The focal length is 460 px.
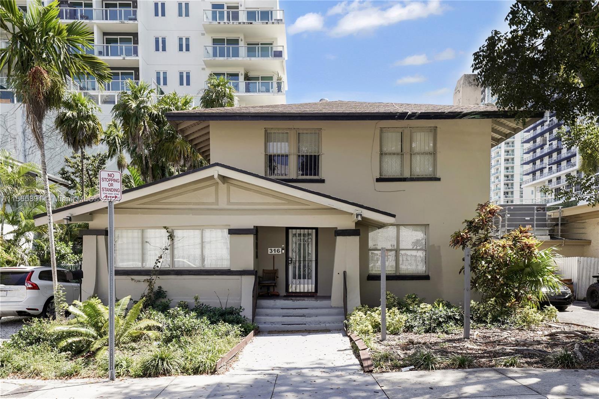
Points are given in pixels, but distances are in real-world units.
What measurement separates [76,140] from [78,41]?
7.25 m

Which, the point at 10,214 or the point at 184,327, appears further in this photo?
the point at 10,214

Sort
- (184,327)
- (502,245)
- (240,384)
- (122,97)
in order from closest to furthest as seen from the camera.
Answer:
(240,384) < (184,327) < (502,245) < (122,97)

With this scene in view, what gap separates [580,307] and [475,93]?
9027 mm

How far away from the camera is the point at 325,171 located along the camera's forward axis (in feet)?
47.6

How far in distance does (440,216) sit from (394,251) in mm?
1805

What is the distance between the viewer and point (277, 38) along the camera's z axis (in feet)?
147

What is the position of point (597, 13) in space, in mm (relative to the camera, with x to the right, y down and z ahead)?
(5184, -3235, 8031)

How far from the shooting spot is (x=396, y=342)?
960cm

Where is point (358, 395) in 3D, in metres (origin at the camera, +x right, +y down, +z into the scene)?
(0.83, 2.77, 6.50)

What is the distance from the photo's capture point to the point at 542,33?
10.2m

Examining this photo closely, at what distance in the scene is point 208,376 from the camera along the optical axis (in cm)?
769

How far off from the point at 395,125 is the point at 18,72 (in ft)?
33.9

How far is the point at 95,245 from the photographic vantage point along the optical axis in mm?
12578

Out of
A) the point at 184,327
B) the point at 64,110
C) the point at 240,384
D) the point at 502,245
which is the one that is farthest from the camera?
the point at 64,110

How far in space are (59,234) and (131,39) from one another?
28.1m

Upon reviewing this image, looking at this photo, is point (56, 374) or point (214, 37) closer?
point (56, 374)

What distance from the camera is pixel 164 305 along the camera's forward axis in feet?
38.9

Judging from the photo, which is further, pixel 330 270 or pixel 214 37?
pixel 214 37

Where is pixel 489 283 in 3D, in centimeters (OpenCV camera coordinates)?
(504, 224, 1226)

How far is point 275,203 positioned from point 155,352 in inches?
213

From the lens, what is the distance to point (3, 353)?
8.59 m

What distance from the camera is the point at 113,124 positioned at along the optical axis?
23.4m
